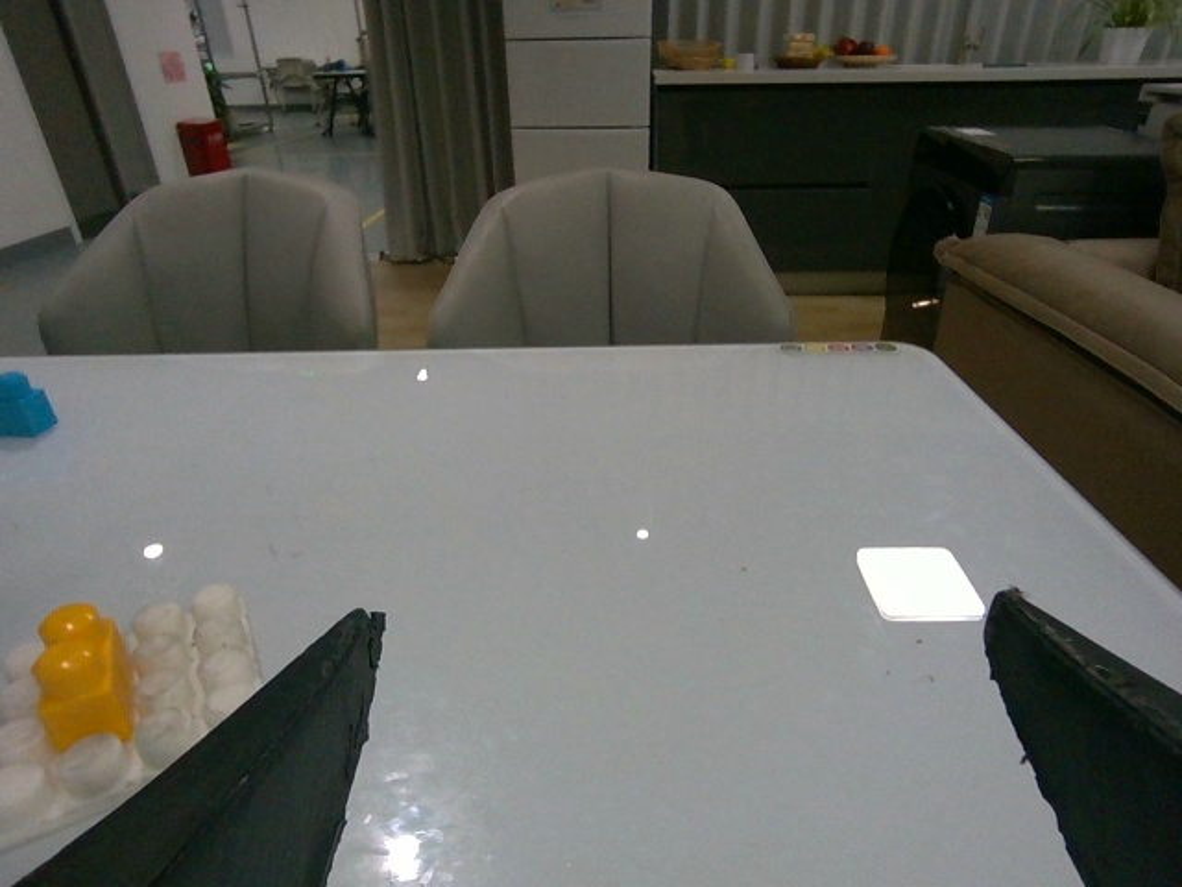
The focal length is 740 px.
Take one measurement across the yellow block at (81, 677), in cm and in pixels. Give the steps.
Actual span ≈ 7.0 cm
Endpoints: (72, 605), (90, 735)
Span in the image = √((90 - 72)² + (735 - 605)²) = 131 px
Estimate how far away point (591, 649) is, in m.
0.461
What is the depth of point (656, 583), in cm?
51.6
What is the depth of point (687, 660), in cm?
45.2
